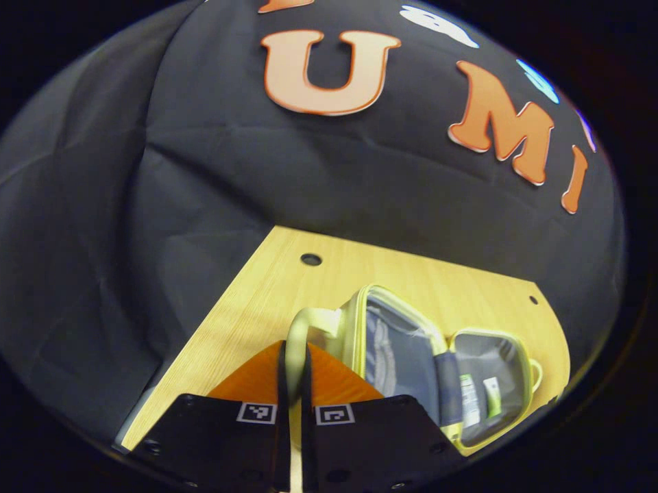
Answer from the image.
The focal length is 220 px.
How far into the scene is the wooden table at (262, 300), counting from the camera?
About 39.1 cm.
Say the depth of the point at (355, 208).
About 59.6 cm.
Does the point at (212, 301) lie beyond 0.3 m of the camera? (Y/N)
Y.
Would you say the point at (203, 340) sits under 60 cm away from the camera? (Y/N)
Y.
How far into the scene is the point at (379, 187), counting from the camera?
About 54.3 cm.
